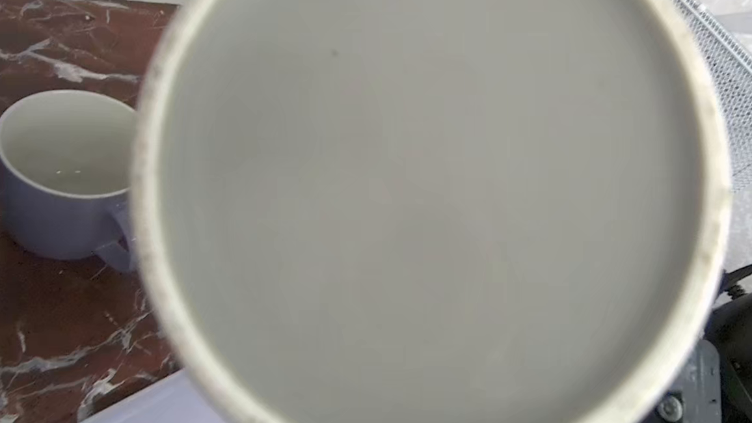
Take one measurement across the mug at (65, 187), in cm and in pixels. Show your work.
True size: about 11.3 cm
Edge pixels: (65, 90), (65, 259)
Apparent size = 259 - 90 = 169 px
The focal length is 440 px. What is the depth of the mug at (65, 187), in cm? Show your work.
Distance = focal length * true size / apparent size = 440 * 11.3 / 169 = 29.4 cm
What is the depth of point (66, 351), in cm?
29.4
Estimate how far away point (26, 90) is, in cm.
37.8
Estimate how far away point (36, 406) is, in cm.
27.2
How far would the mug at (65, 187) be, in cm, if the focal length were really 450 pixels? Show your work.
Distance = focal length * true size / apparent size = 450 * 11.3 / 169 = 30.1 cm
